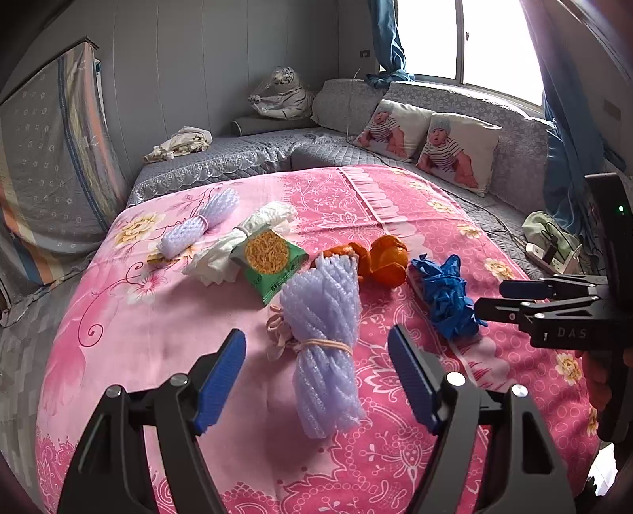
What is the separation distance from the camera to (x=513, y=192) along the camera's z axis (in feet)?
2.688

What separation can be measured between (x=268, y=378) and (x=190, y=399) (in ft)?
0.405

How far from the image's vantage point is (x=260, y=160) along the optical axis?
1.245 meters

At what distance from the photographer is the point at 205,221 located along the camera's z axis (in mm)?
327

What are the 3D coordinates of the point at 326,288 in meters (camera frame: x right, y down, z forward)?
(0.006, 0.014, 0.167)

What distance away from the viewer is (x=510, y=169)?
0.799 metres

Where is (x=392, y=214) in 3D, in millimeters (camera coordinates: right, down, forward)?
(121, -87, 370)

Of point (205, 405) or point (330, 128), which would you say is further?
point (330, 128)

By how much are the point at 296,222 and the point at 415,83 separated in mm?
1575

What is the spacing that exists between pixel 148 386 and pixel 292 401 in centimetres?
13.6

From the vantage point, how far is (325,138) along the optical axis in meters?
1.404

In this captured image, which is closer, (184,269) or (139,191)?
(184,269)

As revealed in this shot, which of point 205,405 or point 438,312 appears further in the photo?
point 438,312

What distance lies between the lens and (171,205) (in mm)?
424

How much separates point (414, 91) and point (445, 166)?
27.37 inches

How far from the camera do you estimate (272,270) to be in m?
0.252

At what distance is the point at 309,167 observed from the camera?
1178 mm
